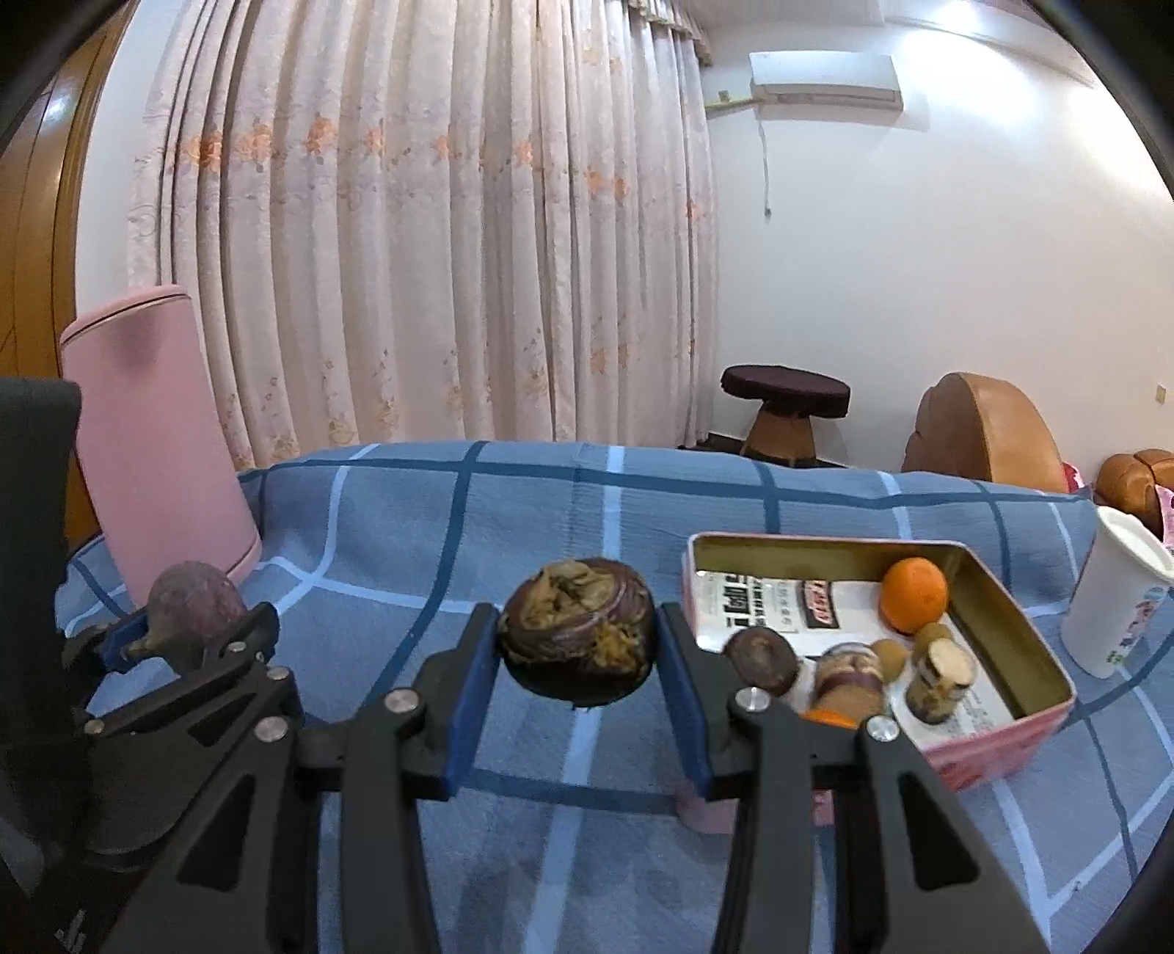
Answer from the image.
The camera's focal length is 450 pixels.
check: width of the dark wrinkled fruit located at (577, 630) < 2 inches? (Y/N)
Y
How far does the camera sit from the stool located at (792, 395), in inches? A rough figure will do. Just the number.
67
